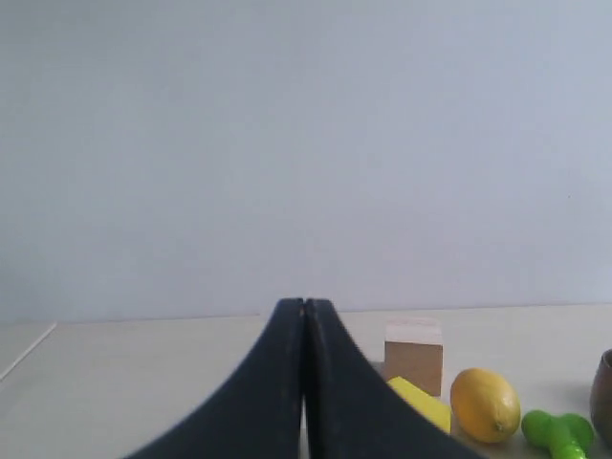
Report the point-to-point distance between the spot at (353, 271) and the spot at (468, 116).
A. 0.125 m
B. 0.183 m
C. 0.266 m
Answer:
C
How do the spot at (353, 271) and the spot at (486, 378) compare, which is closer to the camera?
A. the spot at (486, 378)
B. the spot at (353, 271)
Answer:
A
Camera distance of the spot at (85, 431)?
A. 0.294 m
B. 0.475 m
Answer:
B
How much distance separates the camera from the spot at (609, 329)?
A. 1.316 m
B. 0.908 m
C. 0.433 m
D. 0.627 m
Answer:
D
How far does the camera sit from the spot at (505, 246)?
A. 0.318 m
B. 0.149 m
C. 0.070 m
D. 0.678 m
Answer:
D
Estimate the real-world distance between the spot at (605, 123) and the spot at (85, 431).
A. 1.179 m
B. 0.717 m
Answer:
B
